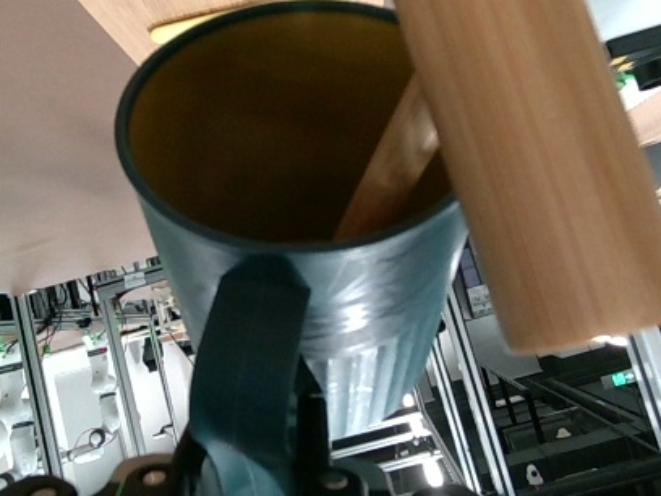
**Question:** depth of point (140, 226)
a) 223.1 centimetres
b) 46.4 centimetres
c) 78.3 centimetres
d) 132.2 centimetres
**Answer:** d

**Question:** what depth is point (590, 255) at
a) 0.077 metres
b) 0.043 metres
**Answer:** a

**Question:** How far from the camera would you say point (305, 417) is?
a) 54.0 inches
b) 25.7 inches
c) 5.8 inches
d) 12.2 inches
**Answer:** c

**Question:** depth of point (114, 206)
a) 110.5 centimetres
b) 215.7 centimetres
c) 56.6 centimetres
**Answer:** a

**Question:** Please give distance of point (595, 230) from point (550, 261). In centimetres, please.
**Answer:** 0.6 centimetres

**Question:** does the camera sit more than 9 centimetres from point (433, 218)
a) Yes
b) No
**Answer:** a

